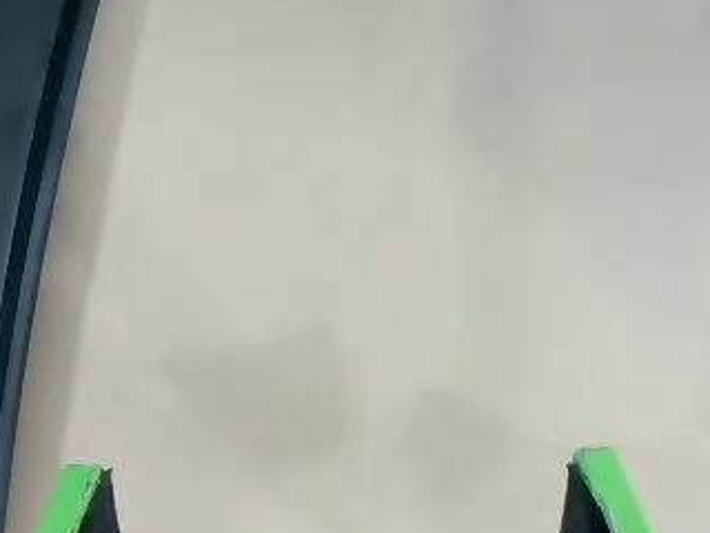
distance camera pixel column 369, row 52
Answer: Estimated at 247 millimetres.
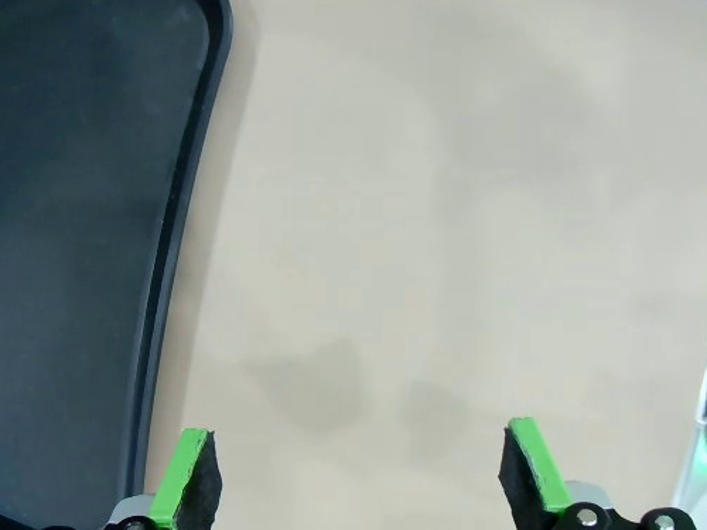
distance camera pixel column 263, row 194
Answer: Estimated at 247 millimetres.
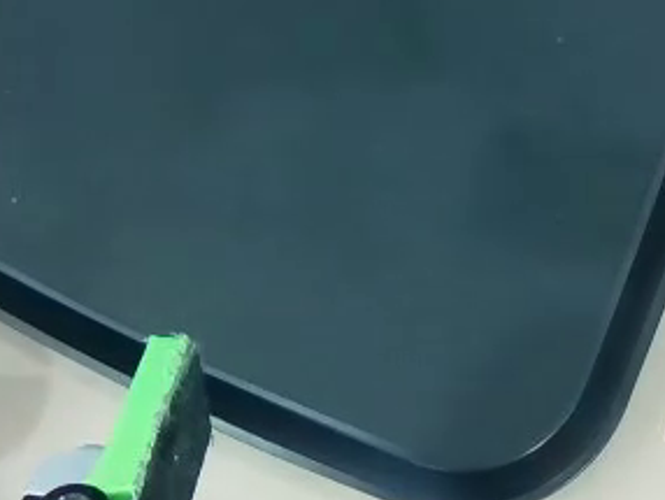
distance camera pixel column 73, row 370
Answer: Estimated at 323 millimetres.
